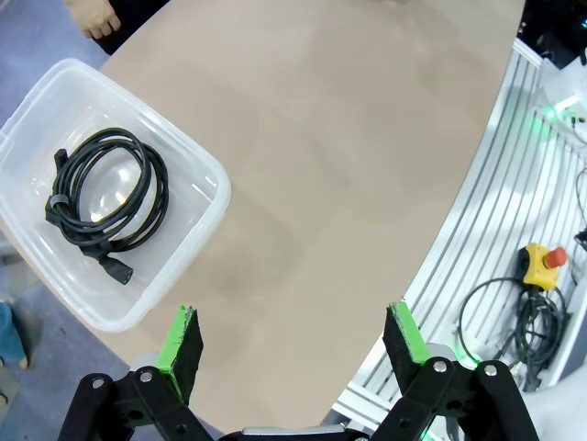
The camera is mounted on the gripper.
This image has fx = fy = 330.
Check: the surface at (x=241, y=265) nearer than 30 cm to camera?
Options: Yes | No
No
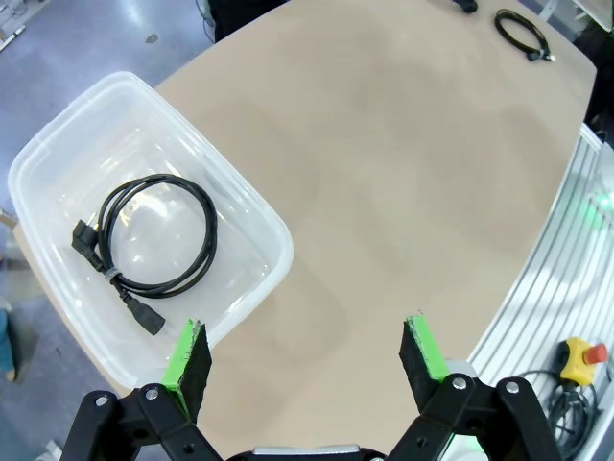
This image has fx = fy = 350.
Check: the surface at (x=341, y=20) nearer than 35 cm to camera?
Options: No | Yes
No
